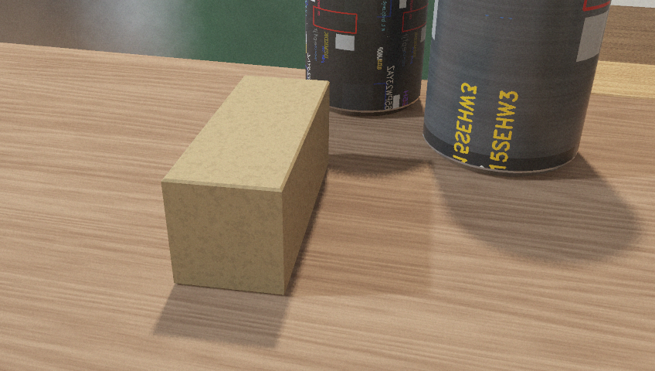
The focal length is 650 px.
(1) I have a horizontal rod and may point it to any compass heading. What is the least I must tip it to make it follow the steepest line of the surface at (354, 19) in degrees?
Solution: 90
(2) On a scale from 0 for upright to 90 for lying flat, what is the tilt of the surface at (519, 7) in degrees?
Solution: 0
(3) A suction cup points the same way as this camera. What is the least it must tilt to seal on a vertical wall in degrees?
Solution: 29
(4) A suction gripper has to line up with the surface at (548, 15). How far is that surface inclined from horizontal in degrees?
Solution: 90
